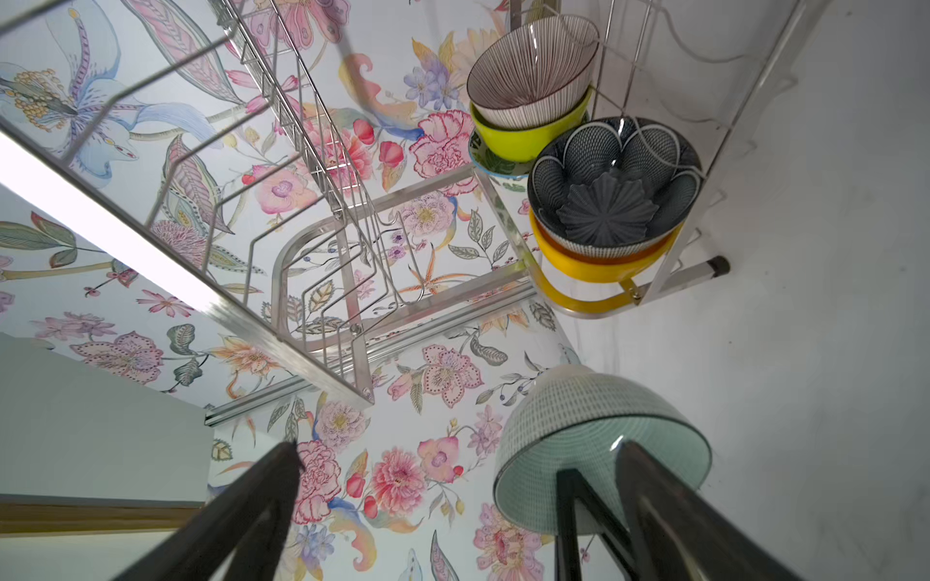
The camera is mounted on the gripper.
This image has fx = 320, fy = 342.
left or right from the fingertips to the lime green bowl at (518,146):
Right
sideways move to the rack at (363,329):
8 cm left
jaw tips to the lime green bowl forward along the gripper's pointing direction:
25 cm
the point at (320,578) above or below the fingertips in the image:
Below
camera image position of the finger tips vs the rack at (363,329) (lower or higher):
Lower
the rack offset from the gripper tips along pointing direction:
19 cm
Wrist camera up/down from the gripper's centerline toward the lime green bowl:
Up
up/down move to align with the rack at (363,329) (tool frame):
9 cm down
